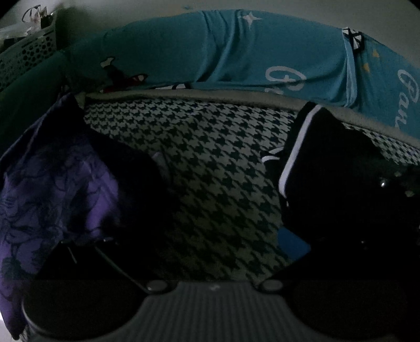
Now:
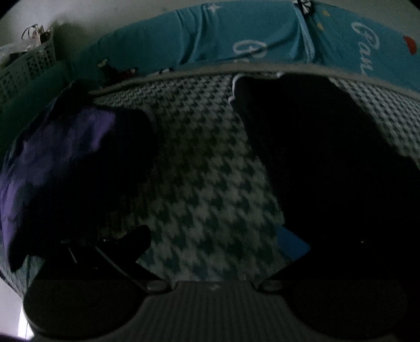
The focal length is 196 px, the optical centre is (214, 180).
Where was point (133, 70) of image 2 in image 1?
[141, 78]
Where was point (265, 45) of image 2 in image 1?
[304, 77]
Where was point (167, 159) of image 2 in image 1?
[184, 240]
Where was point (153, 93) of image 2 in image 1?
[164, 117]
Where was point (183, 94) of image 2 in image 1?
[202, 129]
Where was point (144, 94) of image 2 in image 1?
[152, 116]
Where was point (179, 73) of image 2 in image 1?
[197, 94]
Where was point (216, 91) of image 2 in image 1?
[243, 133]
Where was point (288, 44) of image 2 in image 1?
[329, 82]
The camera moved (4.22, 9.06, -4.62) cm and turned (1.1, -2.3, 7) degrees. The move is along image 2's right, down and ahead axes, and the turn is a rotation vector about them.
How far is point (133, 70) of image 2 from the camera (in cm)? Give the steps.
Match in image 1: (141, 78)
Lens distortion: too large to triangulate
Estimated depth: about 42.7 cm
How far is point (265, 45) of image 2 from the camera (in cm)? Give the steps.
Match in image 1: (304, 77)
Lens distortion: too large to triangulate
Estimated depth: about 34.1 cm
